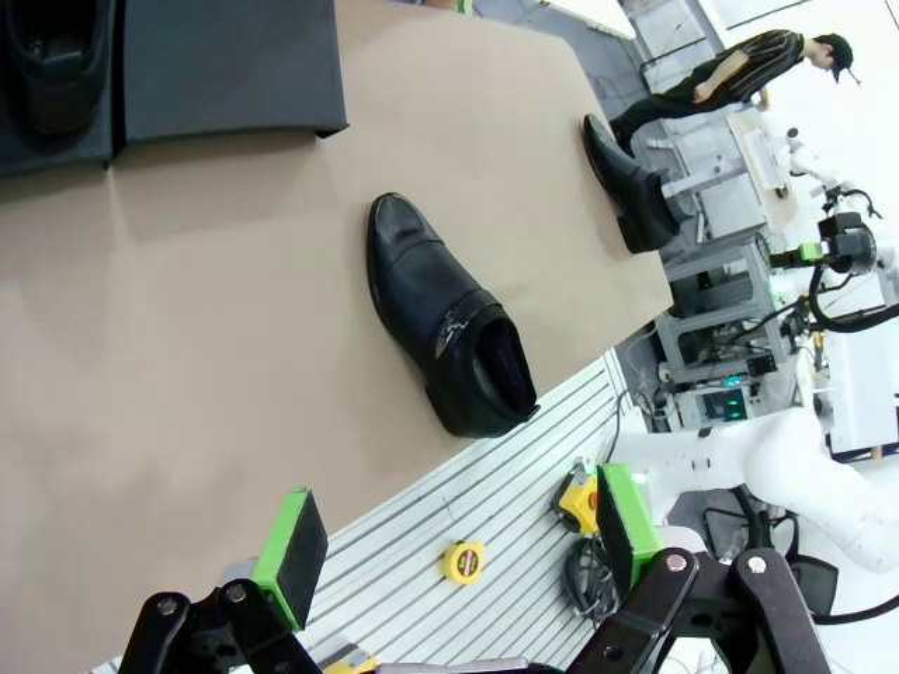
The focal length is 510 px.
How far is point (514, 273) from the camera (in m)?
0.666
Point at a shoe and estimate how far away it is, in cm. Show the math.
Position in the image: (454, 329)
Edges: (374, 201), (510, 427)
Apparent size = sqrt((510 - 374)**2 + (427 - 201)**2) = 264 px
True size ~ 26.9 cm
Depth = focal length * true size / apparent size = 510 * 26.9 / 264 = 52.0 cm
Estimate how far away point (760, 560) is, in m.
0.085
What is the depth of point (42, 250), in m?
0.308
